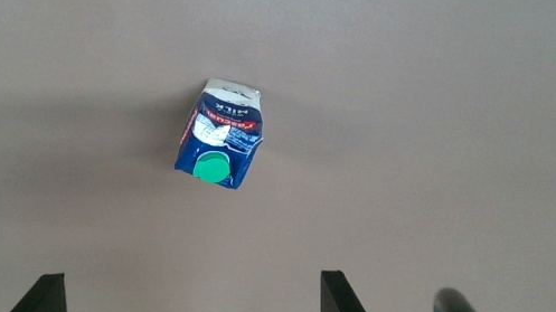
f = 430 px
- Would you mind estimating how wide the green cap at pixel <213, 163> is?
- 33 millimeters
